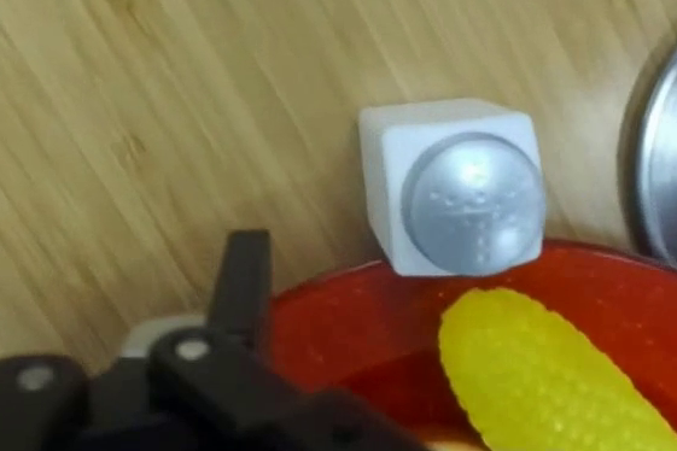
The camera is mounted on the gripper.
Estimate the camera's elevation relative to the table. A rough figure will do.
10 in.
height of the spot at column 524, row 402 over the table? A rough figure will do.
2 in.
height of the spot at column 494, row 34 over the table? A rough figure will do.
0 in.
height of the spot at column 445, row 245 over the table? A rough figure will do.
3 in.
